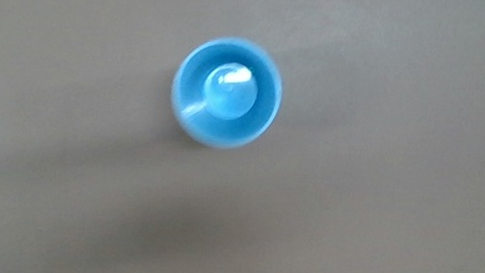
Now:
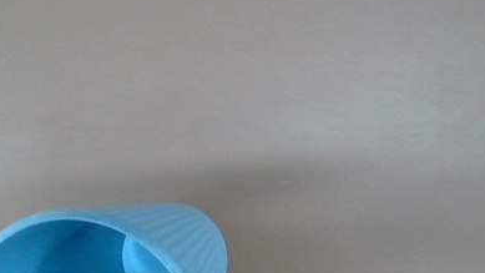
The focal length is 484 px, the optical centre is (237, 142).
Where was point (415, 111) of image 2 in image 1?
out of view
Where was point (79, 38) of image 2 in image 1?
out of view
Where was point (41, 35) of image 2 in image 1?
out of view
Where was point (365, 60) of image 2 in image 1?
out of view
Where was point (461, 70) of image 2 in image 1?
out of view
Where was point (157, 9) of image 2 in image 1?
out of view
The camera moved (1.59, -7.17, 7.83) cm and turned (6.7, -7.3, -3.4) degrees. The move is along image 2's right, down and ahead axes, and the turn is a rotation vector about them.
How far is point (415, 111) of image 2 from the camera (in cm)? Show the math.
In image 1: out of view, so can't triangulate
Depth: about 38.6 cm
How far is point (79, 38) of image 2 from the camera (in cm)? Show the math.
In image 1: out of view, so can't triangulate
Depth: about 42.6 cm
